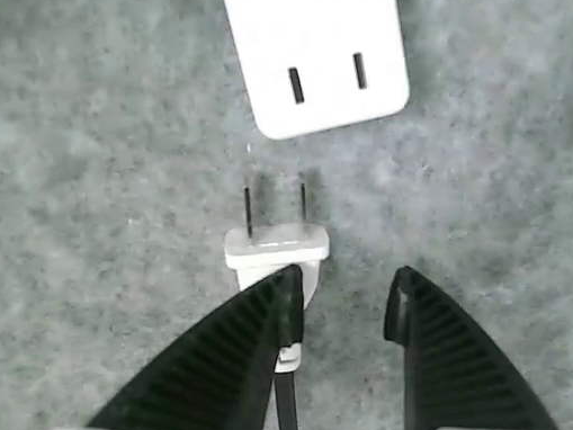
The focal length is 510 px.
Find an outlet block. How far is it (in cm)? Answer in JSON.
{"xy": [311, 26], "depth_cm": 9.2}
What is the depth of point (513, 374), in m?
0.092
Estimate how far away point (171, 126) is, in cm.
11.4
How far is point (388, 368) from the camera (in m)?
0.143
